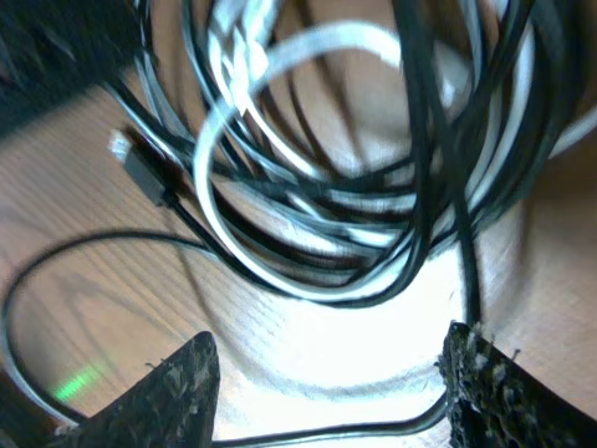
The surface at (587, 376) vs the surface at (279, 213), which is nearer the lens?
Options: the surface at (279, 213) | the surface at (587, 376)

the surface at (587, 376)

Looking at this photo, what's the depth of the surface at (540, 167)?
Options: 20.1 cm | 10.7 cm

10.7 cm

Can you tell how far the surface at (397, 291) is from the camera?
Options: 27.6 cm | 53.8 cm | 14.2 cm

14.2 cm

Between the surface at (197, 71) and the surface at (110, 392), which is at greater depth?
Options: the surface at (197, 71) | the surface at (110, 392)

the surface at (110, 392)

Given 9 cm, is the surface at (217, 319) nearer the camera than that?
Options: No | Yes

No

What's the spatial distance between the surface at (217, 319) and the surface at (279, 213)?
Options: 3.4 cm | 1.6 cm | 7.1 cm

7.1 cm

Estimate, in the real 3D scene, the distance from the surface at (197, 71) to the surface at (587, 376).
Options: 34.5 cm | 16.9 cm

16.9 cm

